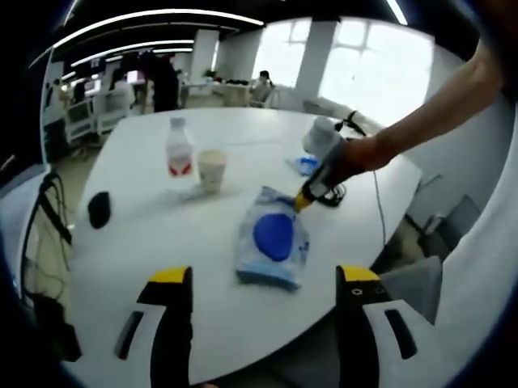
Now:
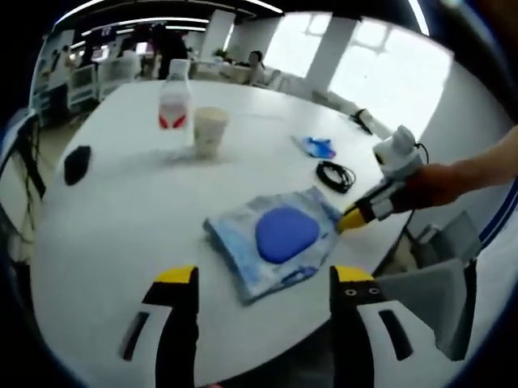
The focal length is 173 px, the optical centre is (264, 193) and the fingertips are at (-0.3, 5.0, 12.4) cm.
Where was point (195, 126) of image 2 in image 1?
[200, 168]
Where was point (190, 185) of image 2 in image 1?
[203, 221]
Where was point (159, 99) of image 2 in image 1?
[167, 151]
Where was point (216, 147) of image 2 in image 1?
[219, 184]
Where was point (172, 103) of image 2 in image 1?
[179, 156]
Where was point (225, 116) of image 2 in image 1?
[224, 159]
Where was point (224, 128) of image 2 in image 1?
[224, 168]
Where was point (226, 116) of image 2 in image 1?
[225, 158]
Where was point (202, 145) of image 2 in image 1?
[208, 185]
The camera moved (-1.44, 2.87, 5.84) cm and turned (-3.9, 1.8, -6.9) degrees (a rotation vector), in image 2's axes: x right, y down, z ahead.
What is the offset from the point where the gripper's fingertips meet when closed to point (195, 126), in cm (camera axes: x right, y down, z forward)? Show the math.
Match in image 1: (200, 168)
Lens distortion: too large to triangulate
Estimated depth ≈ 27.2 cm
Right of the camera ≈ -12.3 cm
Down from the camera ≈ -11.9 cm
From the fingertips = (right, down, depth) − fingertips = (-12.3, -11.9, 27.2) − (-0.3, 5.0, 12.4) = (-12.0, -16.9, 14.8) cm
Between the fingers? no
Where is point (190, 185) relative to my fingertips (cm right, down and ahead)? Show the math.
Match in image 1: (203, 221)
Lens distortion: too large to triangulate
Estimated depth ≈ 25.0 cm
Right of the camera ≈ -11.5 cm
Down from the camera ≈ -1.3 cm
From the fingertips = (right, down, depth) − fingertips = (-11.5, -1.3, 25.0) − (-0.3, 5.0, 12.4) = (-11.2, -6.3, 12.6) cm
Between the fingers? no
